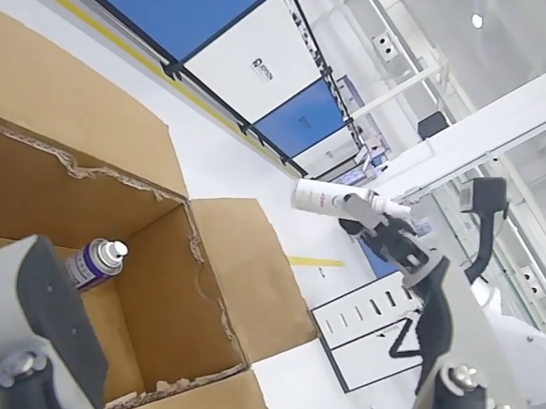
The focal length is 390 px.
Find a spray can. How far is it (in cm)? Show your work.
Position in the image: (100, 260)
Edge pixels: (88, 244), (106, 279)
Size in the image = √((106 − 88)² + (279 − 244)²) = 39 px
Physical size ≈ 4.3 cm
Distance from the camera = focal length × physical size / size in the image = 390 × 4.3 / 39 = 43.0 cm
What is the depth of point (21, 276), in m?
0.089
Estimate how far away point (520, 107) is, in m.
4.604
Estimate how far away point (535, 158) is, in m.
5.957
